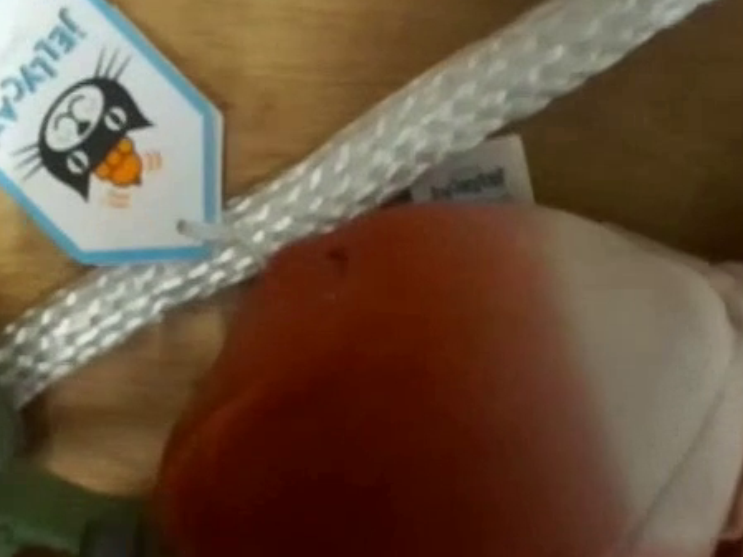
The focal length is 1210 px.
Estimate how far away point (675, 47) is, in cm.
18.8
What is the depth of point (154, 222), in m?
0.20
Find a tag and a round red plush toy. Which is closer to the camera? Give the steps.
Tag: at (58, 96), depth ≈ 19.2 cm
Round red plush toy: at (447, 476), depth ≈ 14.3 cm
Comparison: 14.3 < 19.2
Closer: round red plush toy
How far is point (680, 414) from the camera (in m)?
0.14
